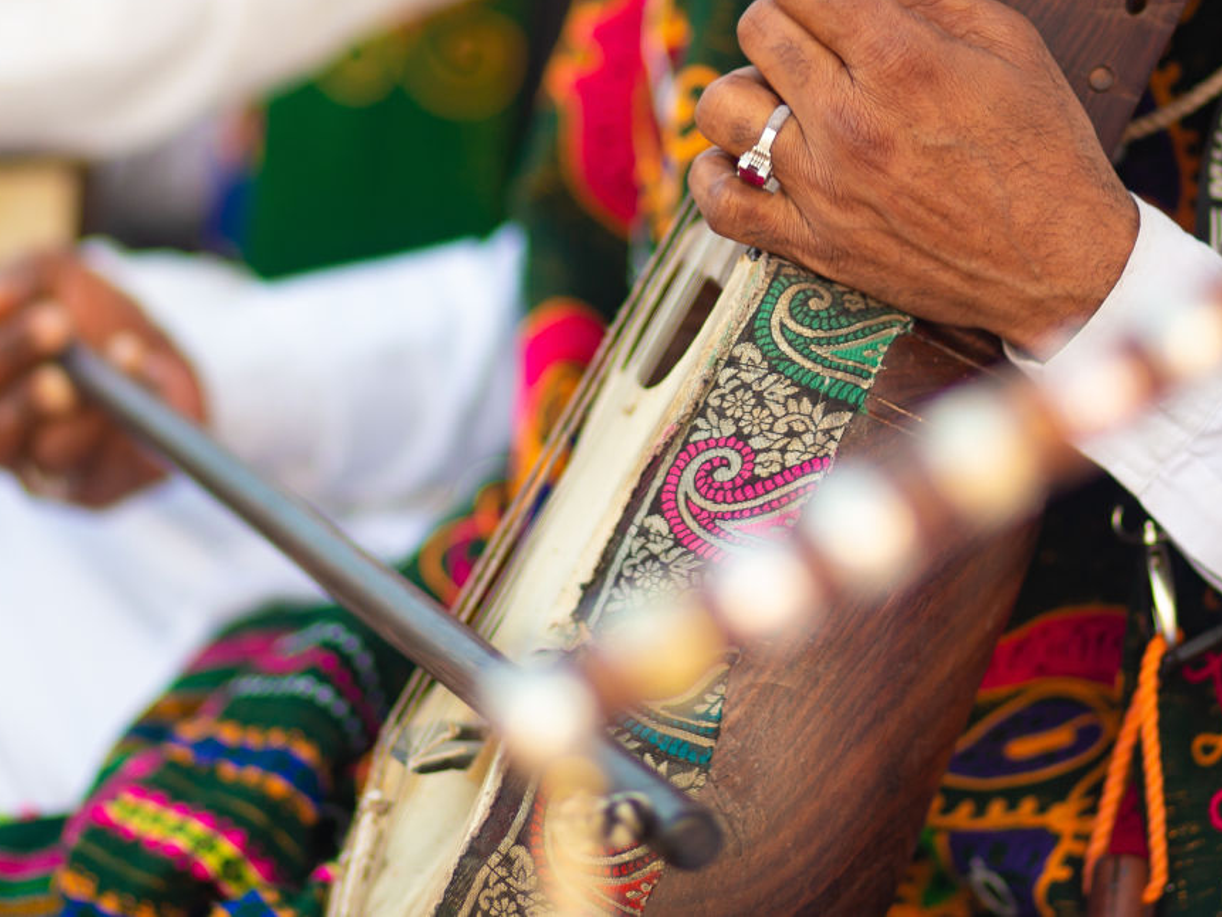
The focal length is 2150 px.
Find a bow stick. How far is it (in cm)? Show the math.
Position in the image: (393, 609)
Opposite edges: (65, 354), (716, 853)
Size in the image = sqrt((716 - 65)**2 + (853 - 354)**2) = 820 px
True size ~ 22.0 cm
Depth = focal length * true size / size in the image = 2150 * 22.0 / 820 = 57.7 cm
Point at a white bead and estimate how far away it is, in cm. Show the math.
Position in the image: (981, 456)
Opposite edges: (947, 398), (1015, 517)
Size in the image = sqrt((1015 - 947)**2 + (517 - 398)**2) = 137 px
True size ~ 2.6 cm
Depth = focal length * true size / size in the image = 2150 * 2.6 / 137 = 40.8 cm
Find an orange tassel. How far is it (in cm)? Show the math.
Position in the image: (1154, 784)
Opposite edges: (1144, 899), (1154, 636)
Size in the image = sqrt((1154 - 1144)**2 + (899 - 636)**2) = 263 px
True size ~ 7.7 cm
Depth = focal length * true size / size in the image = 2150 * 7.7 / 263 = 62.9 cm
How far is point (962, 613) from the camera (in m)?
0.58
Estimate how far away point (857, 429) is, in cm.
56.7
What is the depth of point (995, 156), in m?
0.53
